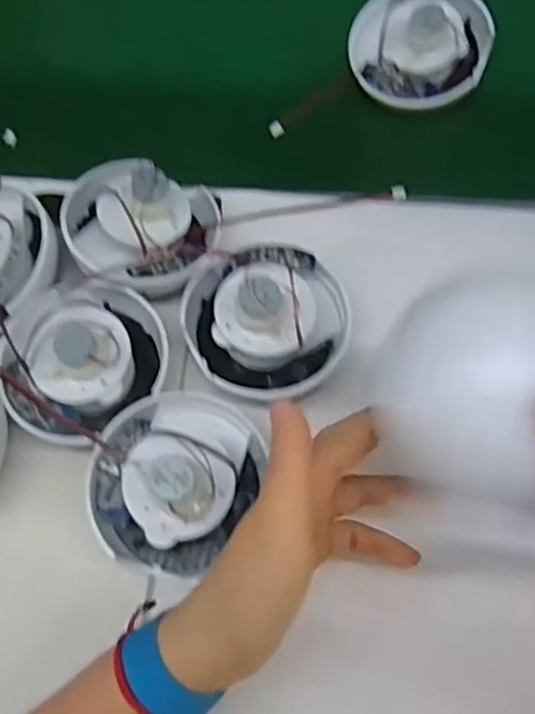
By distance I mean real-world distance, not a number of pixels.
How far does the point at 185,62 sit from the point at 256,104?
101mm

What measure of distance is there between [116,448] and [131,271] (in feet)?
0.379

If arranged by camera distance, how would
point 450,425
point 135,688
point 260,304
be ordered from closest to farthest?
point 135,688 < point 450,425 < point 260,304

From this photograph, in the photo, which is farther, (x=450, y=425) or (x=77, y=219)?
(x=77, y=219)

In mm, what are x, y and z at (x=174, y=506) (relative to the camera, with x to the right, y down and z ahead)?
(-50, 78, 356)

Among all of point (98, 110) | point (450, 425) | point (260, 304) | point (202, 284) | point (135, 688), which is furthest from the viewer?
point (98, 110)

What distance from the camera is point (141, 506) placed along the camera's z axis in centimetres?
37.5

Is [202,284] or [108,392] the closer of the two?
[108,392]

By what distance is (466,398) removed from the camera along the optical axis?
1.083ft

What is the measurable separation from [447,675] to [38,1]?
0.680 m

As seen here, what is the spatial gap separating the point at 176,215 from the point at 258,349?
11.1 centimetres

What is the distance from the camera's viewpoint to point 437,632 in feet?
1.448

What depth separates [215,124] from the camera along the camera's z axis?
797 millimetres

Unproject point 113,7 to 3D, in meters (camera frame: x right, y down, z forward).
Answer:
(-0.166, -0.377, 0.693)

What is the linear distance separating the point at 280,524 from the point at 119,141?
57.3 centimetres

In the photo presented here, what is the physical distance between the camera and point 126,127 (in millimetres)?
735

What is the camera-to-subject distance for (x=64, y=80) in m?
0.676

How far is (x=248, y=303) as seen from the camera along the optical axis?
0.402 meters

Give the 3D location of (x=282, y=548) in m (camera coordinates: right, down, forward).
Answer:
(0.005, 0.078, 0.281)

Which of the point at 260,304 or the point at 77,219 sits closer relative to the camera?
the point at 260,304

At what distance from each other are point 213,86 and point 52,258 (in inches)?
17.19

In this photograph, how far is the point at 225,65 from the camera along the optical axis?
30.61 inches

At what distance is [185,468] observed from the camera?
1.195ft
